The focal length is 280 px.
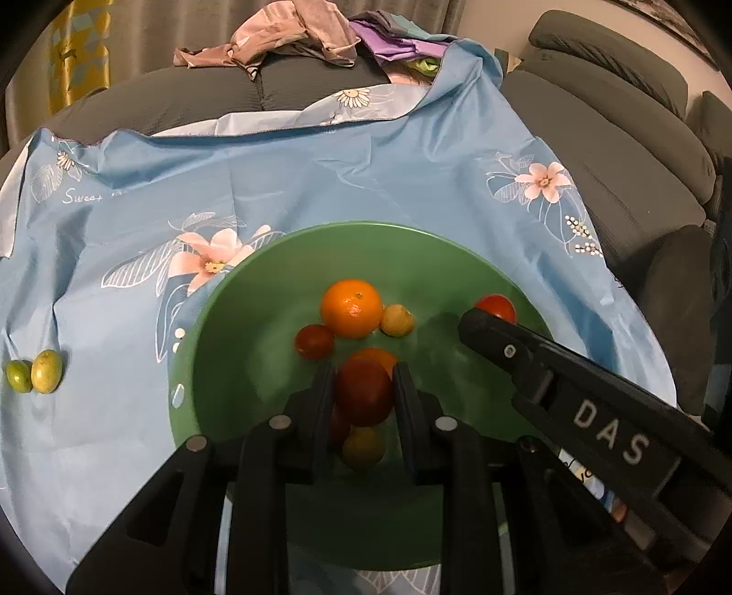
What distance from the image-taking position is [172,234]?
10.21 inches

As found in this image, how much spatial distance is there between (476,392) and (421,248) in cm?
11.7

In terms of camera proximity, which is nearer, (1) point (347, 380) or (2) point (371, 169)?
(1) point (347, 380)

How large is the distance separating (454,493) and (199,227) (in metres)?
0.328

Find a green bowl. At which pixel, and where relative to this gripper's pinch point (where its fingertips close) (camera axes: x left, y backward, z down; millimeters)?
(238,320), offset (77, -26, -22)

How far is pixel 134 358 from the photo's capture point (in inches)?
6.73

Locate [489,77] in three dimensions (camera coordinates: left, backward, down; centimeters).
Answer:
(-28.3, -45.0, -51.5)

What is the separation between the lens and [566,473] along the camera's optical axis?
0.051 metres

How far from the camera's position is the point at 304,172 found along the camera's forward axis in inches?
12.66

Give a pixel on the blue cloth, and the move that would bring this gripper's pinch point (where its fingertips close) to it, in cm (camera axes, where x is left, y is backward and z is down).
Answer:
[366, 174], offset (0.1, -26.8, -22.6)

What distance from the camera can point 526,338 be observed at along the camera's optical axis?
92 mm

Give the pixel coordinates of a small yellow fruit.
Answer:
(396, 320)

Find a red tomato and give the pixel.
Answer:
(364,393)

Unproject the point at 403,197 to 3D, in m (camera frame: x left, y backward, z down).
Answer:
(-0.053, -0.385, -0.148)

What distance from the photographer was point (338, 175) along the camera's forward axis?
0.371 meters

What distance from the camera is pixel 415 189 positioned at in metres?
0.409

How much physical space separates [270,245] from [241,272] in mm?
26

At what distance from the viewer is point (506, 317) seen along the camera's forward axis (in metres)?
0.125

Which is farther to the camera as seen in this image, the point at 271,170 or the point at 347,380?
the point at 271,170

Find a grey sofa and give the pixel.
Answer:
[617,151]

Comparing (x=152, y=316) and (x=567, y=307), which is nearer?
(x=152, y=316)

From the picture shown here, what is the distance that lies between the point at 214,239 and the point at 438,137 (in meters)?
0.468
